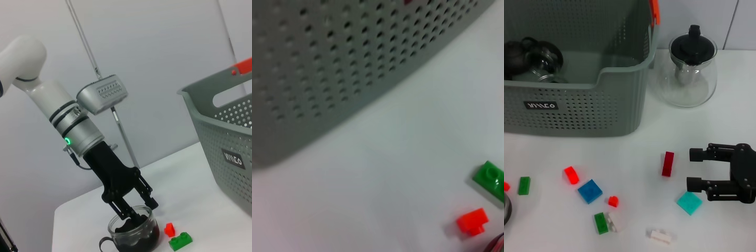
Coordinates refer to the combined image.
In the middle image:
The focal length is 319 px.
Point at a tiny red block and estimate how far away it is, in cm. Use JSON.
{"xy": [472, 222], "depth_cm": 21.6}
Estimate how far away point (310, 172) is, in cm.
23.6
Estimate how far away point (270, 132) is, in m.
0.187
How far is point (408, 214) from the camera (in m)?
0.224
